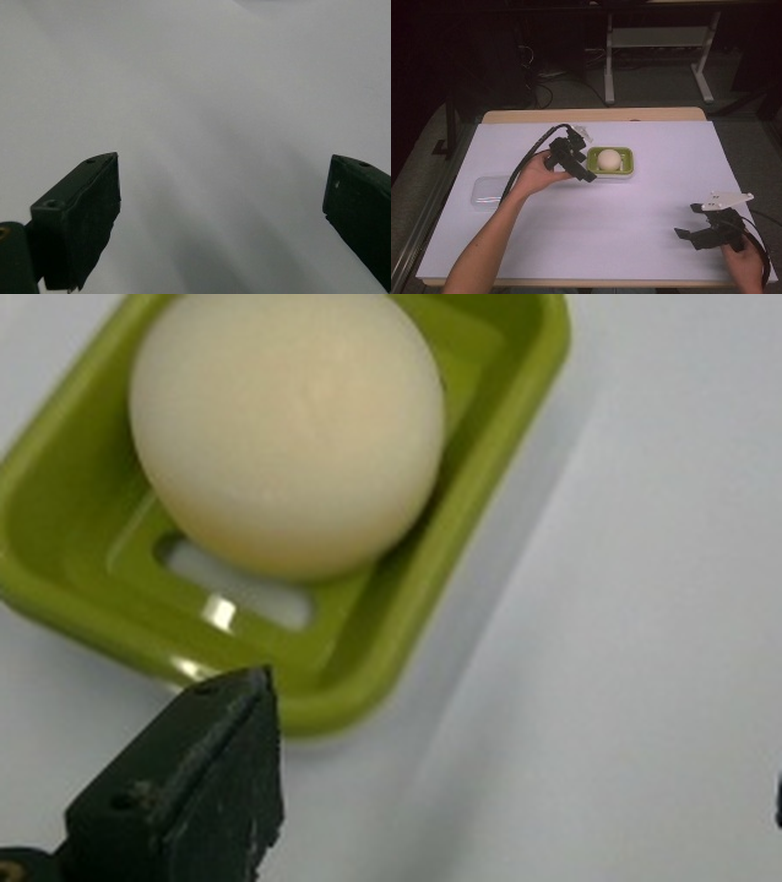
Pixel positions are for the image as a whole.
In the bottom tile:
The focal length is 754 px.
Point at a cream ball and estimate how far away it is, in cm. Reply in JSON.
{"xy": [289, 417], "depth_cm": 15.3}
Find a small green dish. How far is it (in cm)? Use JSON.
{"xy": [60, 572], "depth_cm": 16.6}
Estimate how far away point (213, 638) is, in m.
0.17
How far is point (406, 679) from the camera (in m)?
0.19
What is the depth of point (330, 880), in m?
0.17
